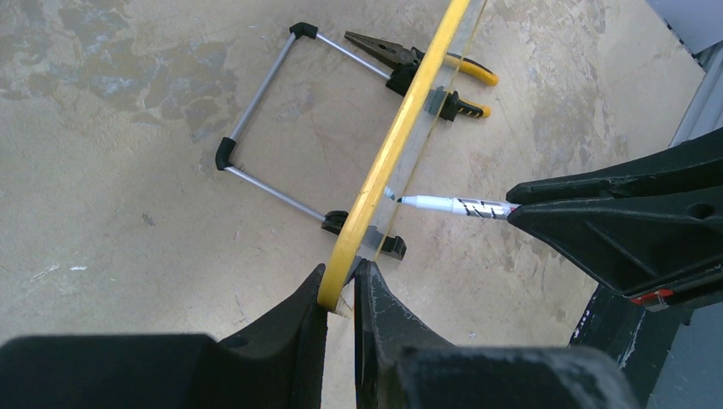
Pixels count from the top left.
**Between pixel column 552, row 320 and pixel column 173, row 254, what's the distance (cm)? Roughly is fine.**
36 cm

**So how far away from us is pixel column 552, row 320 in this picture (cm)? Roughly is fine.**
37 cm

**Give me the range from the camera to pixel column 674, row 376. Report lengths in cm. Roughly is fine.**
40 cm

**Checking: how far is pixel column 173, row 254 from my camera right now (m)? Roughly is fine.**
0.27 m

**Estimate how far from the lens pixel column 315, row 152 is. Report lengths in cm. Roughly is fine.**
32 cm

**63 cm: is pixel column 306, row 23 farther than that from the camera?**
nope

